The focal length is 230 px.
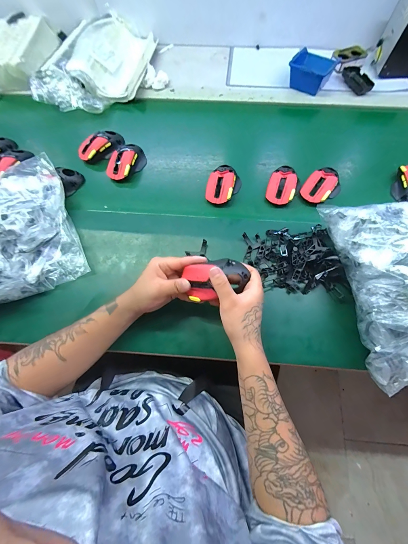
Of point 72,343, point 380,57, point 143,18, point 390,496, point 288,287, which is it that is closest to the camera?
point 72,343

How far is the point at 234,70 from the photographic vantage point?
0.758 metres

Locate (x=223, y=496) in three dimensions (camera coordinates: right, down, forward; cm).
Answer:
(2.5, 26.4, 27.8)

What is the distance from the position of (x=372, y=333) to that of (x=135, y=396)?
0.399 metres

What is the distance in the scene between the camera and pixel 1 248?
1.566 feet

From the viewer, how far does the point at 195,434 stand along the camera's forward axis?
13.79 inches

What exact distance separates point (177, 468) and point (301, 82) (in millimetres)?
881

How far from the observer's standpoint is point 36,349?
1.297 feet

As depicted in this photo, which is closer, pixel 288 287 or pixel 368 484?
pixel 288 287

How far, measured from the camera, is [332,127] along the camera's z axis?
699 mm

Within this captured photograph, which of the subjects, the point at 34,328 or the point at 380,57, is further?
the point at 380,57

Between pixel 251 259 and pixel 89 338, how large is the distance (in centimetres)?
33.3

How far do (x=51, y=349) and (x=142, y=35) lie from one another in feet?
3.206

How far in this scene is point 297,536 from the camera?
0.788ft

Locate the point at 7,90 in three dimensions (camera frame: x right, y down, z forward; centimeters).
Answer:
(-55.6, -52.4, 70.1)

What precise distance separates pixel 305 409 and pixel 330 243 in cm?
90.3

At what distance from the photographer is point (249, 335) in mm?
335

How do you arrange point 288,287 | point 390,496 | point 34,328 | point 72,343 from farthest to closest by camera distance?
point 390,496 → point 34,328 → point 288,287 → point 72,343

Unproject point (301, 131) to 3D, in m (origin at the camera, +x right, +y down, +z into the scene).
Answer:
(0.315, -0.448, 0.700)

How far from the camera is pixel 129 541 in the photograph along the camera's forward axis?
19.6 centimetres

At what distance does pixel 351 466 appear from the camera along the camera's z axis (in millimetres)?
894

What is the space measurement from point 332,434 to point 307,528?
893 millimetres
